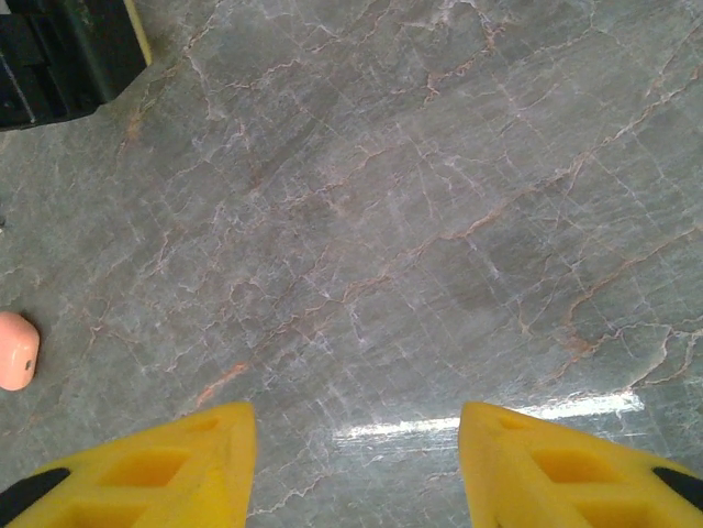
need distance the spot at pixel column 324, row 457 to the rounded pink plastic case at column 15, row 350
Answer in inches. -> 10.2 in
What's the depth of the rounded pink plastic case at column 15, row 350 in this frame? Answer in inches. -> 12.8 in
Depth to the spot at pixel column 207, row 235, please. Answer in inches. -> 10.4 in
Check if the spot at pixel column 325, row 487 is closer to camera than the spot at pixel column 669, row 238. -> no
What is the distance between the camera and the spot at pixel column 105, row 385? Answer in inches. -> 12.5 in
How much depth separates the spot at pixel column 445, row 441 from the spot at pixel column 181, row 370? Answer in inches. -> 2.5 in
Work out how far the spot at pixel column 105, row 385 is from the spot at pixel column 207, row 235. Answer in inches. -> 6.1 in
